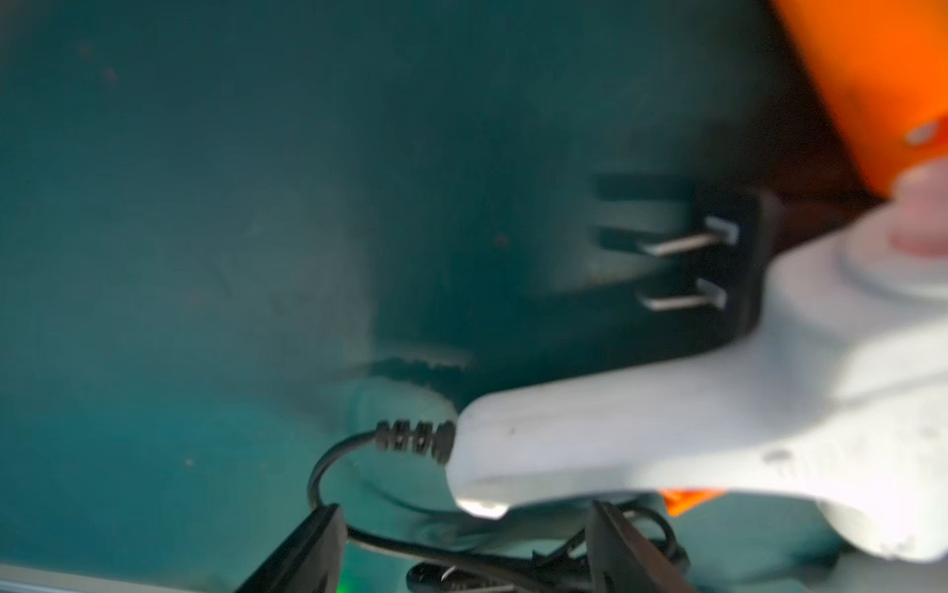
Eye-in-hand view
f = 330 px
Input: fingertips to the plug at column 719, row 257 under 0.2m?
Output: Yes
